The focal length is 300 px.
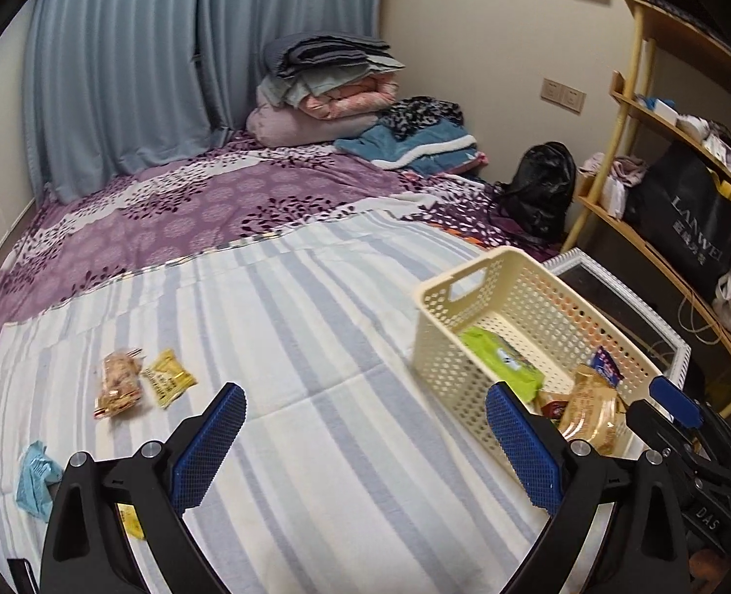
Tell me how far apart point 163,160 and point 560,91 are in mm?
1649

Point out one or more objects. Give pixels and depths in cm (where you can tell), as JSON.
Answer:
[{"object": "yellow packet", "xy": [168, 377], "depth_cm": 28.4}, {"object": "cream perforated basket", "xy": [505, 279], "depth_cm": 37.6}, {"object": "light blue wrapper", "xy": [33, 475]}, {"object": "wooden shelf", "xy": [659, 128]}, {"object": "clear nut snack", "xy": [118, 382]}]

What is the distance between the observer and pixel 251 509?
20.7 centimetres

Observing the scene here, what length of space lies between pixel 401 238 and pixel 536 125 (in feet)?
2.708

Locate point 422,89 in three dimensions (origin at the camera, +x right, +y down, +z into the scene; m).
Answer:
(0.288, -1.045, 1.232)

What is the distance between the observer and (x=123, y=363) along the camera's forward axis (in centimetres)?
26.4

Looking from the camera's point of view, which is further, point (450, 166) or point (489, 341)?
point (450, 166)

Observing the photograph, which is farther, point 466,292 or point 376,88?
point 376,88

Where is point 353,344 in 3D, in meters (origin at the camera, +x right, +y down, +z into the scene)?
(-0.015, 0.057, 0.358)

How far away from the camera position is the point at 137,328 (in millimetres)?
358

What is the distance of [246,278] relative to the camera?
1.513 feet

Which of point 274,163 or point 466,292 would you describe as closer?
point 466,292

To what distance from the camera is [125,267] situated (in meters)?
0.553

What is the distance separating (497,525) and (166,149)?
5.298 ft

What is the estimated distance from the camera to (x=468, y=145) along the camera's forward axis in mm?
1115

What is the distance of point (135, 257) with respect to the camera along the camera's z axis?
0.581 m

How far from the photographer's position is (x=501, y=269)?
1.200 ft

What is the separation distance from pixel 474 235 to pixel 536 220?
0.232m
